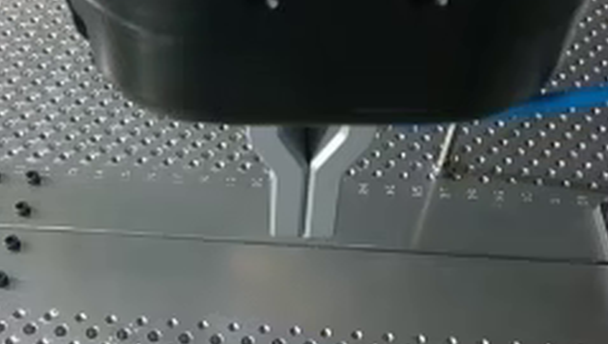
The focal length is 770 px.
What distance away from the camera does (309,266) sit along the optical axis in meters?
0.53

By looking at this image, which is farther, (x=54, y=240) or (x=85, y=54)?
(x=85, y=54)

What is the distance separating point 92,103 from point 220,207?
0.15m

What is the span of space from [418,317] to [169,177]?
20.8 centimetres

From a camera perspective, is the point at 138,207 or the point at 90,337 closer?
the point at 90,337

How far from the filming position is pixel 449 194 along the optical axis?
1.914ft

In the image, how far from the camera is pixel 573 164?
61.3 centimetres

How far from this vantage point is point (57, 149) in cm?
58.5

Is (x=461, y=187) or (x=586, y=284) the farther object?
(x=461, y=187)

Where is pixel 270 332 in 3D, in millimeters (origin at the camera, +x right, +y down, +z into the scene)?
(-21, 103, 496)

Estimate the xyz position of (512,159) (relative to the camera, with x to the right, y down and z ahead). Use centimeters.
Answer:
(16.0, -1.0, 61.1)

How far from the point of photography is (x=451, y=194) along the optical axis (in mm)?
583

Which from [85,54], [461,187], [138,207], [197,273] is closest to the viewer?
[197,273]

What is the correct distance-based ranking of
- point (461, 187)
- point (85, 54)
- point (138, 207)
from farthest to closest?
point (85, 54) → point (461, 187) → point (138, 207)

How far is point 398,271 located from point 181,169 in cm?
17.8

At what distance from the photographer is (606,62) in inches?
27.39

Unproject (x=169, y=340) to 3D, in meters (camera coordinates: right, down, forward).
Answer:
(-0.086, 0.107, 0.485)

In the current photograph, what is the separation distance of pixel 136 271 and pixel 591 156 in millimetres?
360

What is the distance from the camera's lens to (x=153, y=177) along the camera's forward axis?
573 mm

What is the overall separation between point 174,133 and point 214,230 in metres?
0.10

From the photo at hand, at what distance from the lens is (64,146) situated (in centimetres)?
58.7

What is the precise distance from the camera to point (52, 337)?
0.48 meters

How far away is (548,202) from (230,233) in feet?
0.77
